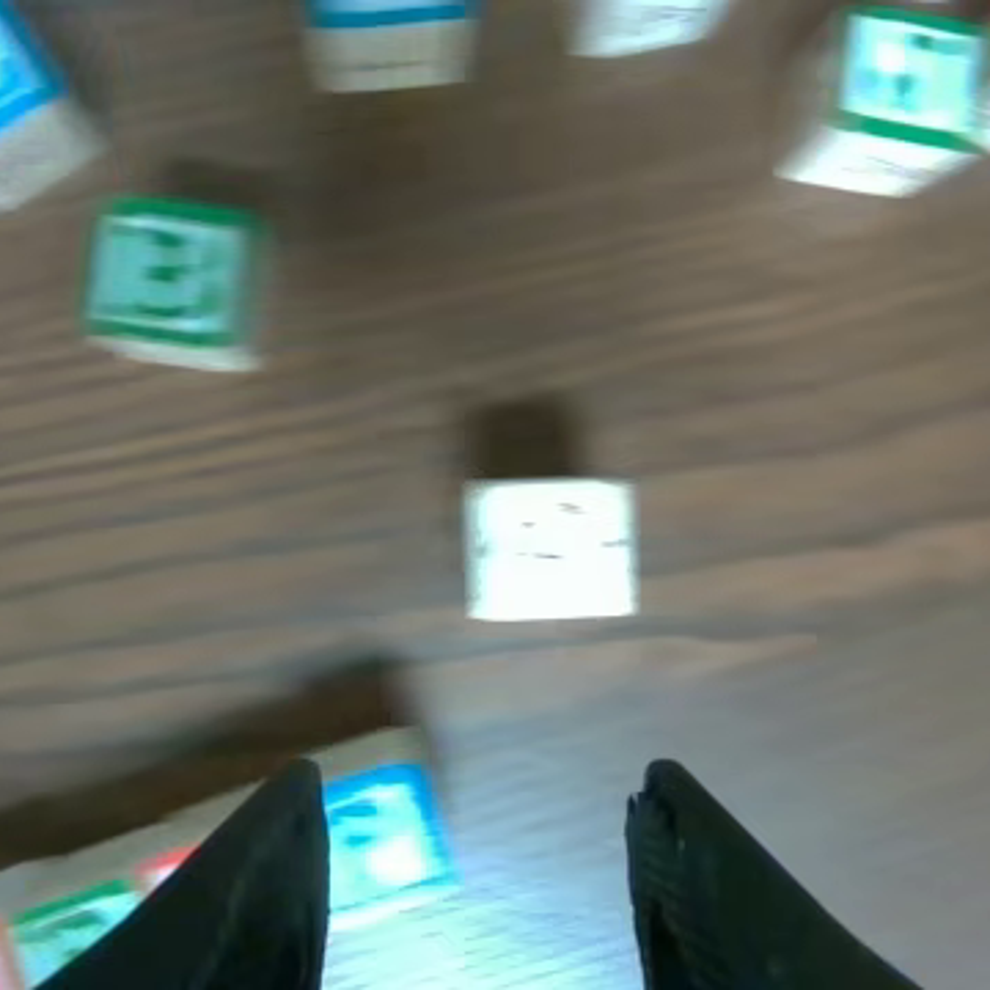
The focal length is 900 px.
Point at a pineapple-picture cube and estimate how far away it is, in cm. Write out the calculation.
Pixel: (174, 246)
Endpoints: (91, 276), (253, 290)
Size in the image = √((253 − 91)² + (290 − 276)²) = 163 px
Real size ≈ 3.3 cm
Depth = focal length × real size / size in the image = 900 × 3.3 / 163 = 18.2 cm
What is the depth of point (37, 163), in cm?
20.3
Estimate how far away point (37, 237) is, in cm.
21.3
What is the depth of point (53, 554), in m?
0.21
